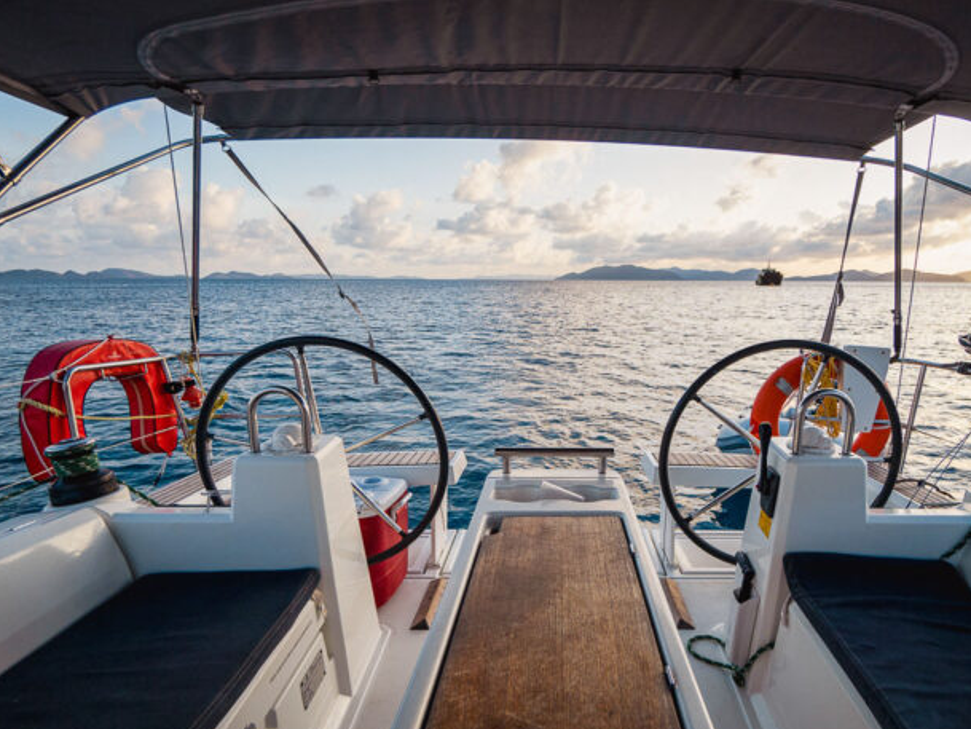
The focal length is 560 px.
**From this vantage point, how far off is the red life ring with white strap at (55, 402) (feet)? Roughly is fine. Answer in a sentence.**
From where the picture was taken, the red life ring with white strap at (55, 402) is about 7 ft away.

**Which has the larger distance to the camera, the spot at pixel (874, 549) or the red cooler? Answer in a sentence.**
Given the spot at pixel (874, 549) and the red cooler, the farther one from the lens is the red cooler.

**Estimate the distance that separates the red cooler at (383, 531) and the red life ring with white strap at (55, 402). Answer in feet. Roughly is fine. Reply in plain English.**
Straight-line distance, the red cooler at (383, 531) to the red life ring with white strap at (55, 402): 5 ft.

**Quick check: how far is the spot at pixel (32, 632) from the spot at pixel (874, 549) (feet)? Roughly is fine. Answer in a sentence.**
From the spot at pixel (32, 632) to the spot at pixel (874, 549) it is 7 ft.

**Looking at this photo, what's the depth of the spot at pixel (32, 632) (feet)? Roughly is fine. Answer in a sentence.**
Seen from the camera, the spot at pixel (32, 632) lies at a depth of 4 ft.

**How much distance separates the camera from the spot at pixel (179, 528) (feet)? Roughly is fine. Answer in a sentence.**
From the lens, the spot at pixel (179, 528) is about 5 ft away.

